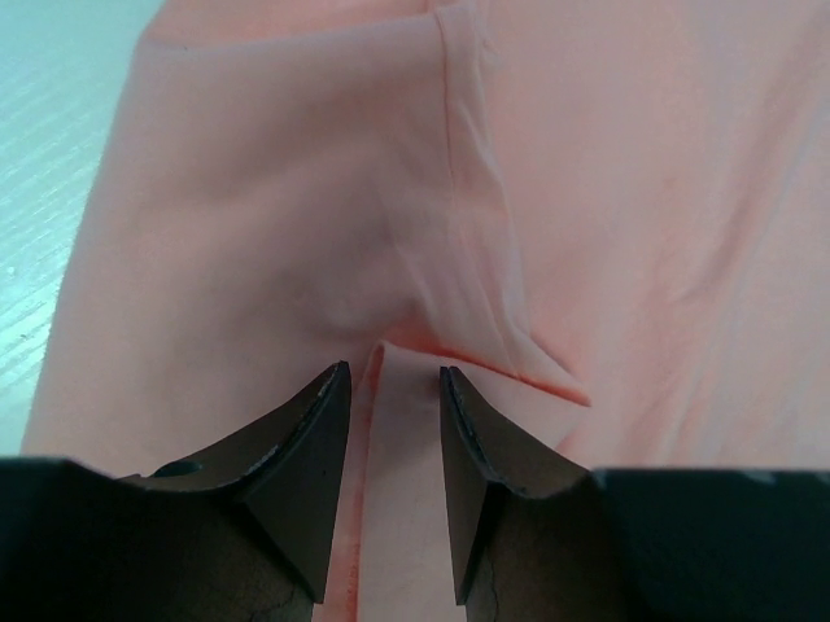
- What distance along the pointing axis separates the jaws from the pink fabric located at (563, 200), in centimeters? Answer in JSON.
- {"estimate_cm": 5.1}
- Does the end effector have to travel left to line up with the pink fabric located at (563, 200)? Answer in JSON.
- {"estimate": false}
